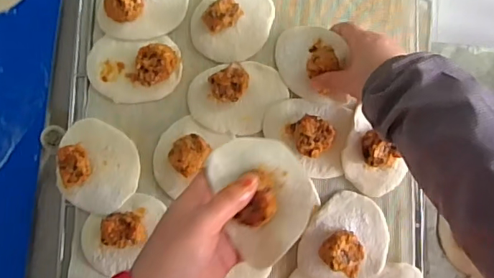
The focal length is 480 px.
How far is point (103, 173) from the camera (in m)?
0.513
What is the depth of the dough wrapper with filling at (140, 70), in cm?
54.5
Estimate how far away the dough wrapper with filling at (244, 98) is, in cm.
54.4
